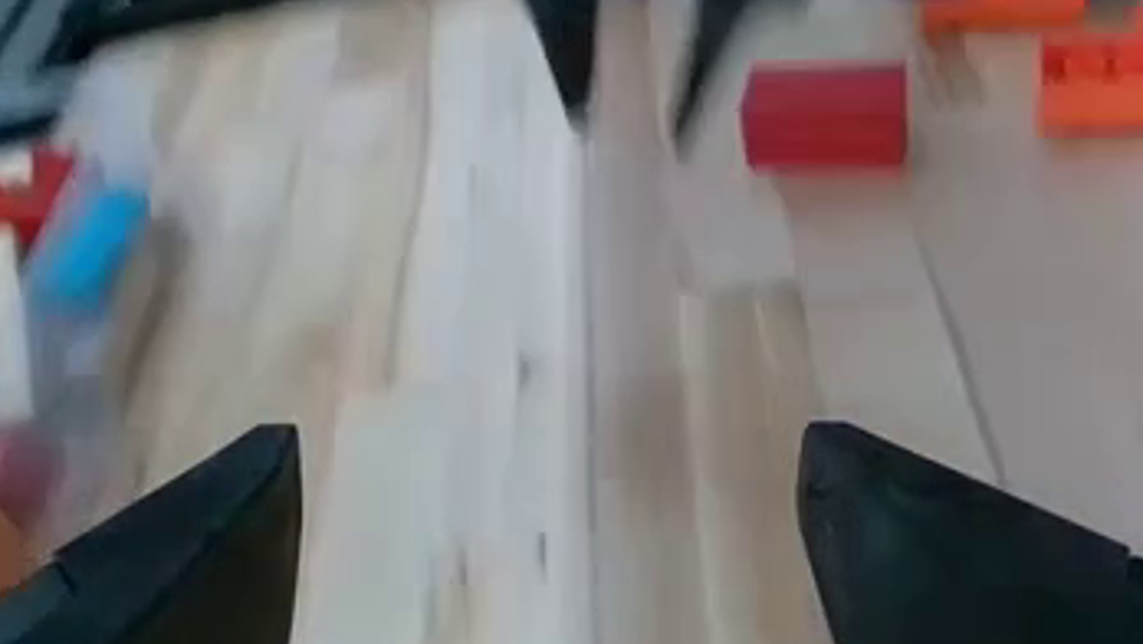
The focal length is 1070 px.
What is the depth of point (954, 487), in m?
0.088
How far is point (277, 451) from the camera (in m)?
0.098
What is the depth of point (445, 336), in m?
0.421
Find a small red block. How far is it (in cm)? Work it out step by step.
Position in the image: (822, 113)
Edges: (740, 118), (904, 114)
Size in pixels = √((904 - 740)² + (118 - 114)²) = 164 px
Physical size ≈ 6.1 cm
Distance from the camera = focal length · physical size / size in pixels = 1070 · 6.1 / 164 = 39.8 cm
